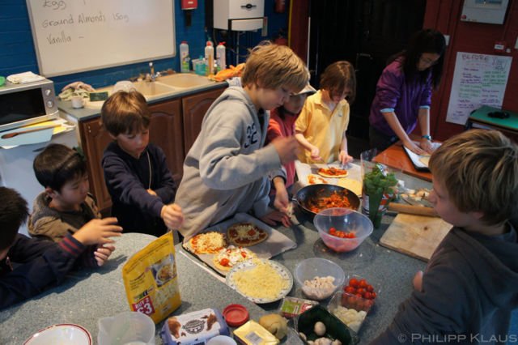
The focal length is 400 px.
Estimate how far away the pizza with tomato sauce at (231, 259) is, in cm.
132.9
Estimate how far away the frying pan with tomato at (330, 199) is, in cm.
169.7
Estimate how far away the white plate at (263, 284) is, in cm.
123.6
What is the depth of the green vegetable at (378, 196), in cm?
152.7
